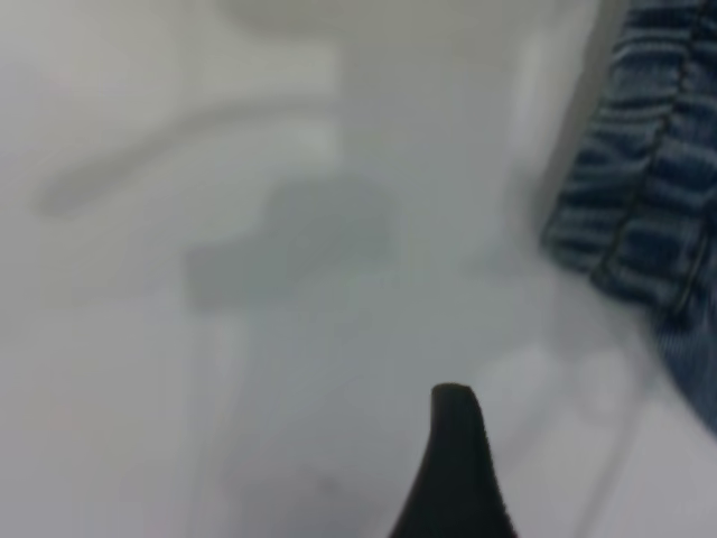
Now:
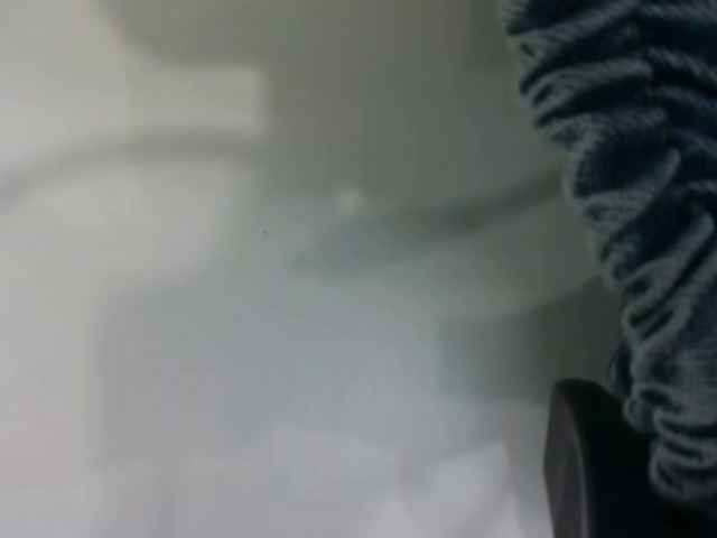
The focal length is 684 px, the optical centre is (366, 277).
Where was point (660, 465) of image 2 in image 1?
on the gripper
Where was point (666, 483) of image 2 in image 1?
on the gripper
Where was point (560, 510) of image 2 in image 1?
on the gripper
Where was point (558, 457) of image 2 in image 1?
on the gripper
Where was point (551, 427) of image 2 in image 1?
on the gripper
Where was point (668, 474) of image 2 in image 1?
on the gripper
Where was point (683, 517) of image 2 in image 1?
on the gripper
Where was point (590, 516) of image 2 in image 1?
on the gripper
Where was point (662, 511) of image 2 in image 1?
on the gripper
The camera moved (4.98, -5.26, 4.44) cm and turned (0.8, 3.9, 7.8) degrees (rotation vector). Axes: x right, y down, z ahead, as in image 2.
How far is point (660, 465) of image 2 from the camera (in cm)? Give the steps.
In image 1: it moves with the camera, so can't triangulate
Depth ≈ 10.1 cm
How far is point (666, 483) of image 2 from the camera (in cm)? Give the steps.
In image 1: it moves with the camera, so can't triangulate
Depth ≈ 9.6 cm
